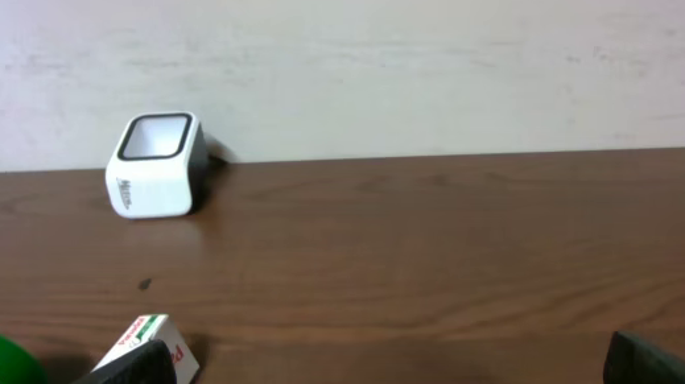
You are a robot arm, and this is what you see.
how far forward along the tool axis is the box at x=152, y=326 relative to the finger tips -> To be level with the box at x=152, y=326, the gripper must still advance 14.0 cm.
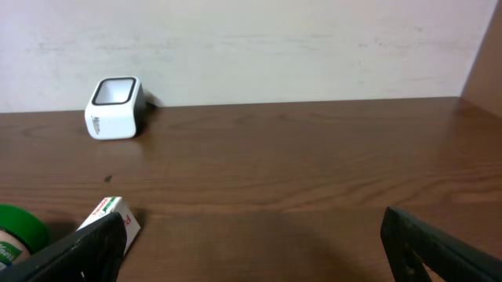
how far forward along the tool axis is the box at x=112, y=204 relative to the finger tips -> To be level with the box at x=112, y=204, the gripper must still advance 13.9 cm.
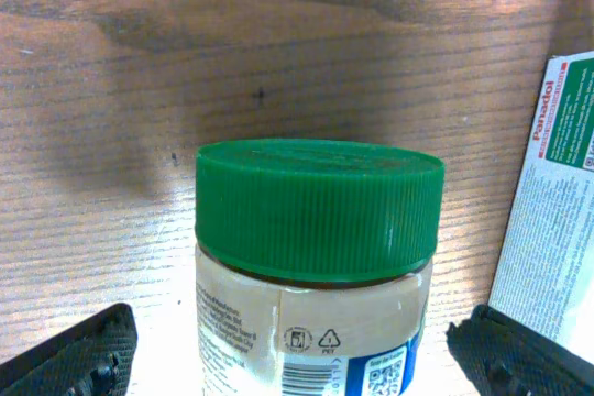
how far forward along the tool axis is the box at x=570, y=286 relative to the finger tips -> To be level with the box at x=570, y=286, the gripper must still advance 1.9 cm.
